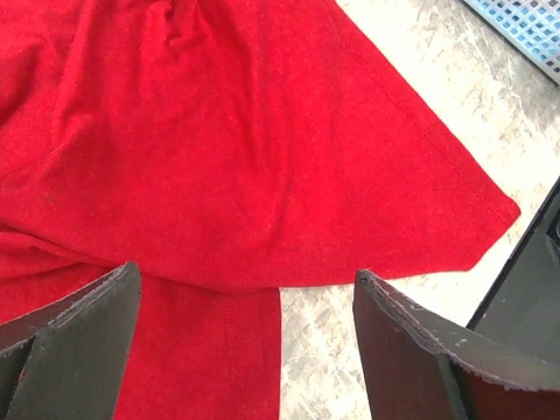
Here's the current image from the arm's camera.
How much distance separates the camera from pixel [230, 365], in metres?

0.318

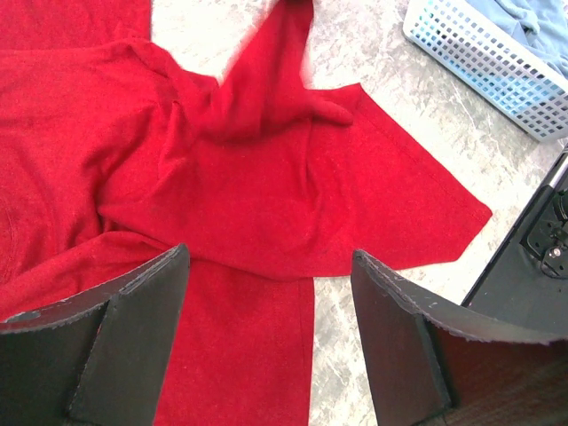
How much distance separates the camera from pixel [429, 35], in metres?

0.492

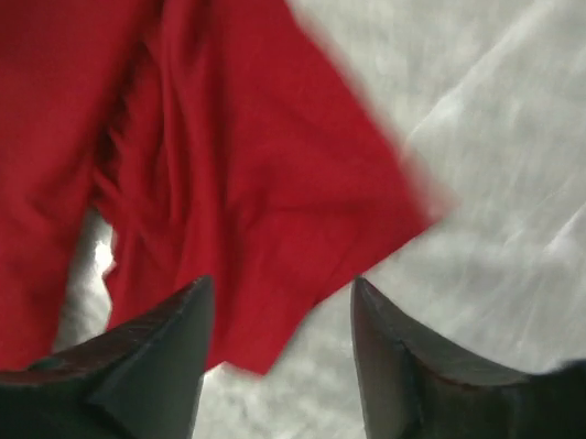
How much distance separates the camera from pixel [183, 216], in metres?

0.296

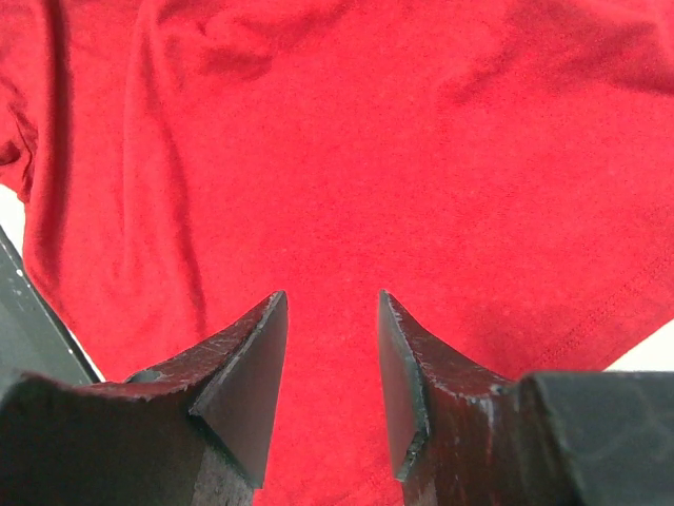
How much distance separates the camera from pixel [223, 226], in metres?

0.303

